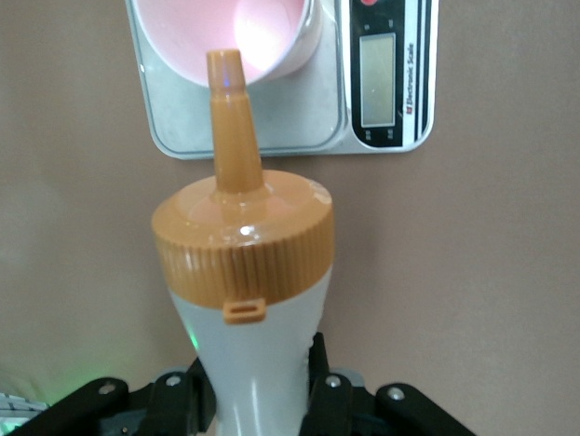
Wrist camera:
Which of pixel x=311, y=169 and pixel x=209, y=335 is the camera farther from?

pixel x=311, y=169

Which of pixel x=290, y=15 and pixel x=209, y=303 is the camera farther from?

pixel x=290, y=15

Which of pixel x=286, y=319 and pixel x=420, y=176 is the camera farther from?

pixel x=420, y=176

At what distance from the camera does pixel x=462, y=234 appear?

approximately 26.4cm

How far is pixel x=209, y=335 located from pixel x=290, y=15?

approximately 20.2cm

Distance between pixel x=420, y=176 and pixel x=462, y=234 please

approximately 5.3cm

Between pixel x=209, y=303 and pixel x=311, y=169, what's the distance?

approximately 20.3cm

